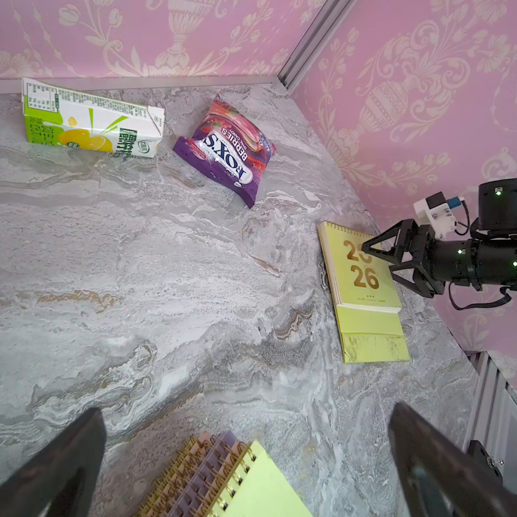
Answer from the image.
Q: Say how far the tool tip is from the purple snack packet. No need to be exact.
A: 37cm
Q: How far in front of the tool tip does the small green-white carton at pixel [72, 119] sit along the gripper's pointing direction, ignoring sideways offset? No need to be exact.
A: 26cm
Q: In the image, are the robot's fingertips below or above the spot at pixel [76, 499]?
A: Above
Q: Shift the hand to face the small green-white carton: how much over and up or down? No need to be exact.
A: Left: 18cm / up: 7cm
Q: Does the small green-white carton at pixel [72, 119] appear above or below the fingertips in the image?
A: Above
